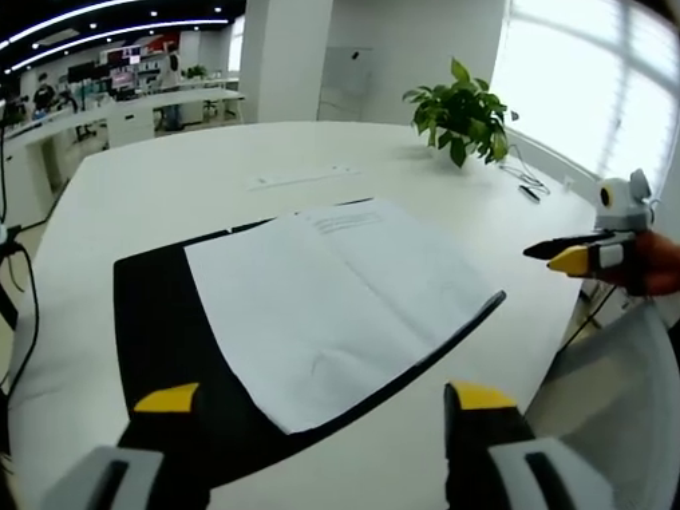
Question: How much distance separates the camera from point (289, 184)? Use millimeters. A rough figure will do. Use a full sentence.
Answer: In camera coordinates, point (289, 184) has a depth of 571 mm.

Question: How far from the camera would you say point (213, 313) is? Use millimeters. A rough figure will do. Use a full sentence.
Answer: The depth at point (213, 313) is 279 mm.

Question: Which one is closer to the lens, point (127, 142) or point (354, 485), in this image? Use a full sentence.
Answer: Between point (127, 142) and point (354, 485), the one closer to the camera is point (354, 485).

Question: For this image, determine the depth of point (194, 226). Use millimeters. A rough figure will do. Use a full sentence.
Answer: Point (194, 226) appears at a camera distance of 403 mm.

